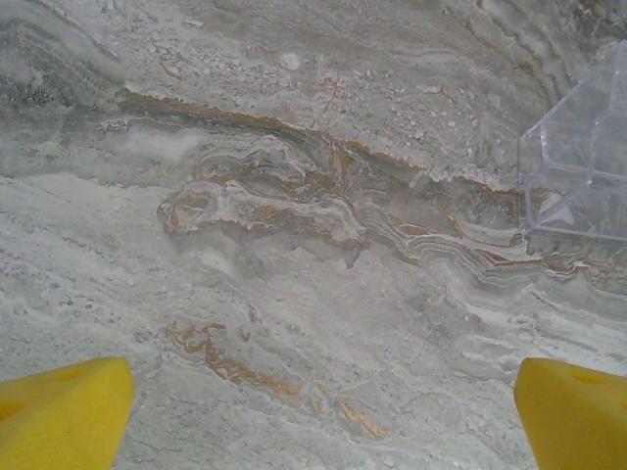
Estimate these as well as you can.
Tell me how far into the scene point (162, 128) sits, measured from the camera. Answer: The depth is 19cm.
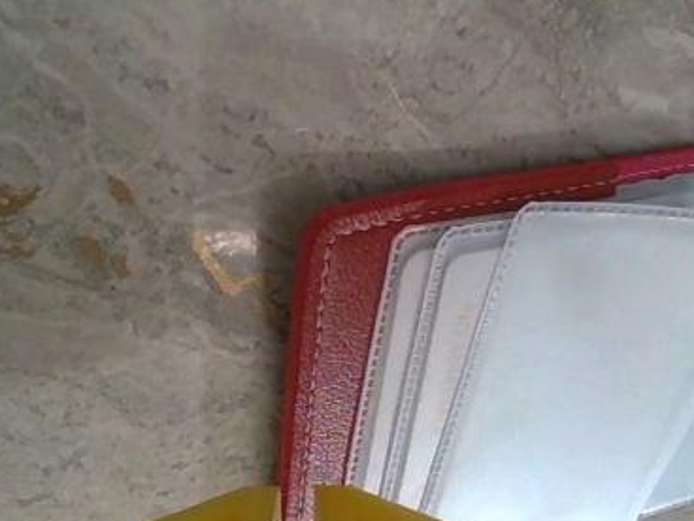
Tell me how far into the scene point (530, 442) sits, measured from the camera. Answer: The depth is 15cm.
